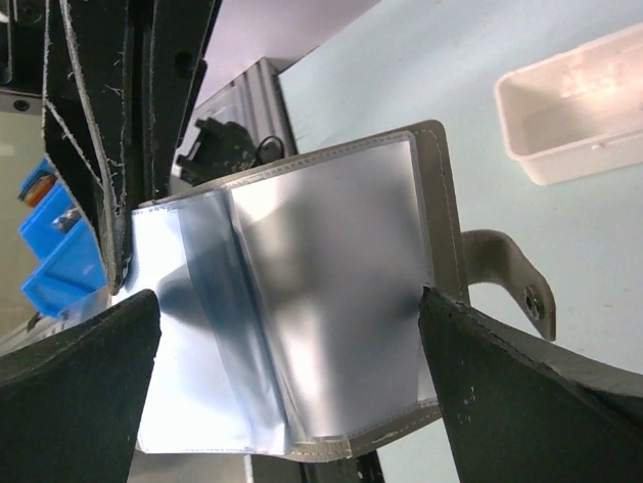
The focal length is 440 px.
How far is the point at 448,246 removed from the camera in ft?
0.481

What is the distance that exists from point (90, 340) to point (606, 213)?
0.409 m

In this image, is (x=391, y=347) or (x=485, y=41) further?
(x=485, y=41)

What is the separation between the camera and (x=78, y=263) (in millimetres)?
677

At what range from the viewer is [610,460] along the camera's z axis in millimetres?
64

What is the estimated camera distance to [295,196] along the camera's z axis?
0.443ft

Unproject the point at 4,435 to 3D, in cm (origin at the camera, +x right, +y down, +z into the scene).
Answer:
(-4.9, 3.0, 6.4)

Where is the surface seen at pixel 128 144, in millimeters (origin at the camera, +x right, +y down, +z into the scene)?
(-66, -33, 145)

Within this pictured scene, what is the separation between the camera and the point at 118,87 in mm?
139

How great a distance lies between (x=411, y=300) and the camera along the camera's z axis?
0.145 m

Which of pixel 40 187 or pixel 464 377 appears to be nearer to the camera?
pixel 464 377

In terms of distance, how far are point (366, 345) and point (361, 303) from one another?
0.014 metres

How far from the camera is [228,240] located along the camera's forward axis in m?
0.138

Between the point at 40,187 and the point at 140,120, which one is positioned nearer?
the point at 140,120

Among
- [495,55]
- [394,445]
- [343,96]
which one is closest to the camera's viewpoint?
[394,445]

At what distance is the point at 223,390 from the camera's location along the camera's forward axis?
14.9 centimetres

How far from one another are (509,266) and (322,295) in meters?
0.073

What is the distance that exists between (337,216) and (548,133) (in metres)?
0.376

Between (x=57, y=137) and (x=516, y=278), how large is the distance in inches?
7.43

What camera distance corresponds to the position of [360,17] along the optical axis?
0.671 meters

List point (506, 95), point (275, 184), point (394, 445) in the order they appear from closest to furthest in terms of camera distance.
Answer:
point (275, 184), point (394, 445), point (506, 95)

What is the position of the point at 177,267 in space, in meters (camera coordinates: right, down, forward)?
(-0.047, 0.009, 0.141)

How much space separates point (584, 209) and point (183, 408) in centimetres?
37.4
